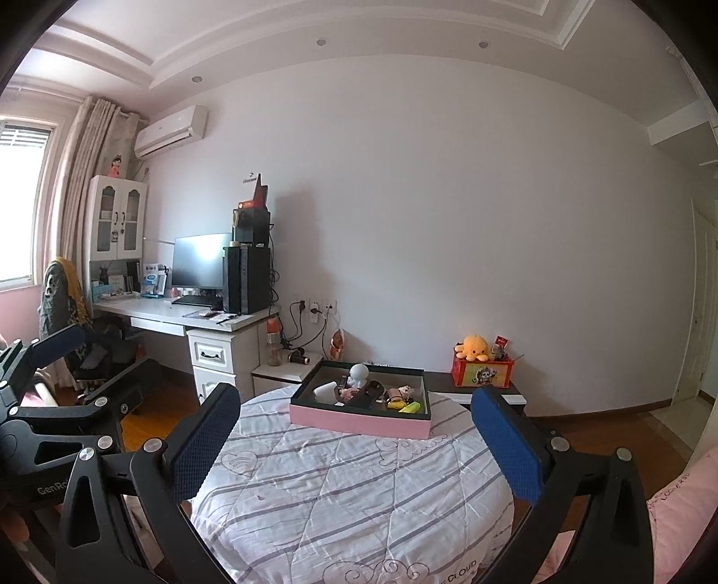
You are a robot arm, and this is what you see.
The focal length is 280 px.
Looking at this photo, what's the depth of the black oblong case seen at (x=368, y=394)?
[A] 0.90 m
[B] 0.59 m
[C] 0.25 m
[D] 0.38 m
B
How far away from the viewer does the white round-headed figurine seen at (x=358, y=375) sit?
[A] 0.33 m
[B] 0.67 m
B
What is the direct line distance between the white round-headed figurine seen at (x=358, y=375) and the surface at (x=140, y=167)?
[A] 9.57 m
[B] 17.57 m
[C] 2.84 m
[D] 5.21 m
C
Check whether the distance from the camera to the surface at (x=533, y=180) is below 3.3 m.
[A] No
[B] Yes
B
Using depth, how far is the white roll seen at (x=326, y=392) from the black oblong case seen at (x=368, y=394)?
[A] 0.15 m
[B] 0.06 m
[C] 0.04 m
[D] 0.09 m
D
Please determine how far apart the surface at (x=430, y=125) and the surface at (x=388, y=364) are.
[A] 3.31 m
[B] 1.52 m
B
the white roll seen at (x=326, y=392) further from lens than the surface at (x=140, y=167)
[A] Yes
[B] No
B
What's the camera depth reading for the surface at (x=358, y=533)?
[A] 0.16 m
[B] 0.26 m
B
